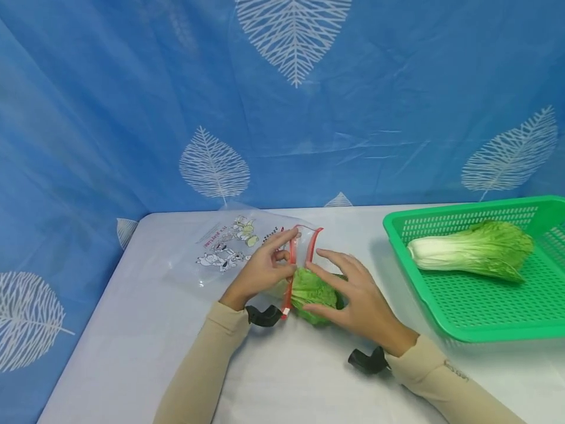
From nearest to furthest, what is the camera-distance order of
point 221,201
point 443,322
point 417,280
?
point 443,322 < point 417,280 < point 221,201

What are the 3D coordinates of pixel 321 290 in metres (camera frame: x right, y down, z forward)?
(0.065, 0.149, 0.484)

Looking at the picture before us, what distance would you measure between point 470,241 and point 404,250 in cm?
13.7

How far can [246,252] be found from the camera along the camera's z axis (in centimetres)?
57.9

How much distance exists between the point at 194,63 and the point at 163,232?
435 mm

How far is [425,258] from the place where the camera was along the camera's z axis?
558mm

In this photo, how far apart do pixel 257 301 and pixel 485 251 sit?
0.425m

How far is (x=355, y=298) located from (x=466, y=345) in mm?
231

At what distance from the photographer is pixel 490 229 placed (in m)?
0.565

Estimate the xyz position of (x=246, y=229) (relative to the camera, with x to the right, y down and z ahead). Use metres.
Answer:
(-0.084, 0.045, 0.625)

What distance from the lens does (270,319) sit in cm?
46.2

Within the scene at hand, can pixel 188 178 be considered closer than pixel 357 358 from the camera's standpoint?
No

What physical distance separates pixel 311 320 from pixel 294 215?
283 millimetres

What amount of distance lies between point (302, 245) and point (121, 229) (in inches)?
18.34

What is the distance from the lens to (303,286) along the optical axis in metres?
0.500

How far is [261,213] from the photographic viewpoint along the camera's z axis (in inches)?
26.97

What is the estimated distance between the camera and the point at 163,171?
0.632 metres

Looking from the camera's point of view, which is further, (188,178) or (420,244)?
(188,178)

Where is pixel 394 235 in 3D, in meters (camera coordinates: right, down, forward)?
(0.204, 0.049, 0.539)

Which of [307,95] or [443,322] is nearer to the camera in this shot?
[443,322]

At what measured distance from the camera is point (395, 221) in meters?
0.574

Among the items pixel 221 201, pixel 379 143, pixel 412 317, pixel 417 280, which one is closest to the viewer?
pixel 417 280

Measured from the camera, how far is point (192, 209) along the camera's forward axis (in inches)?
29.07
